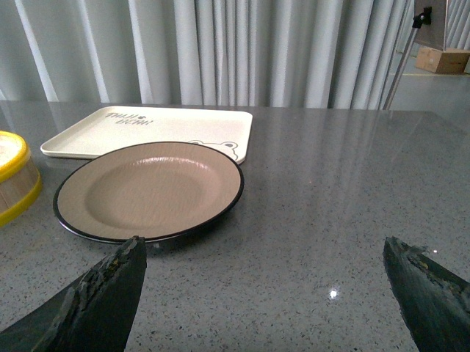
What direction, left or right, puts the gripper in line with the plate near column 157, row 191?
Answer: left
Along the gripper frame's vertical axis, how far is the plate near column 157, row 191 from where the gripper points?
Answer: down by 0.143 m
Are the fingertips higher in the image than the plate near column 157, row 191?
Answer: no
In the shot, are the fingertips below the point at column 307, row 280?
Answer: no
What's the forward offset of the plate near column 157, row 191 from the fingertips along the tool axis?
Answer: about 0.261 m
